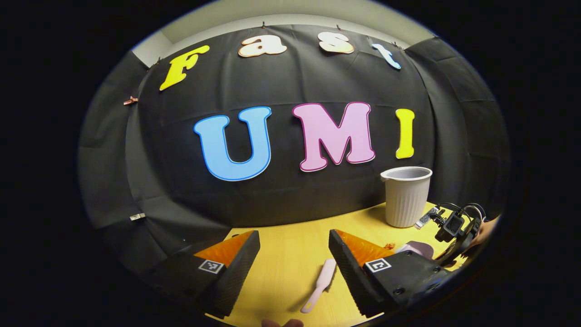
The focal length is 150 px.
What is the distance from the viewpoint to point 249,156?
564 mm

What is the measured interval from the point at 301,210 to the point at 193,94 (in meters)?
0.813

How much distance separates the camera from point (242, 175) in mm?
574

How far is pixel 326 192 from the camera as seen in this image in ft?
2.066

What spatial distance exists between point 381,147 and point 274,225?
26.88 inches

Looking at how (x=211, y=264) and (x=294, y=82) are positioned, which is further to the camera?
(x=294, y=82)

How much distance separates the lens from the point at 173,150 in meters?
0.532

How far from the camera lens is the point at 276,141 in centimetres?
57.0

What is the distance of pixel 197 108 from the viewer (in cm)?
50.7

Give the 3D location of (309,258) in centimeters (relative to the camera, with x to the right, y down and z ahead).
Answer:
(6.8, 36.6, 41.0)

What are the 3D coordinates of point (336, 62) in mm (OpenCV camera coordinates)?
(227, -576, 507)

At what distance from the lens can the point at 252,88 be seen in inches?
20.35

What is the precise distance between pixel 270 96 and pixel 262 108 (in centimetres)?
7.0

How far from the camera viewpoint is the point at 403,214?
409 millimetres

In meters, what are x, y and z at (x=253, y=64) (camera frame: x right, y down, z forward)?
(-0.167, -0.528, 0.494)

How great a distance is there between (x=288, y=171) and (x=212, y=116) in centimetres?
42.6

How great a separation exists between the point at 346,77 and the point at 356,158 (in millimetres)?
444

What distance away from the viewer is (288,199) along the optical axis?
0.626 m

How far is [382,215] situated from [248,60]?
1.050 metres
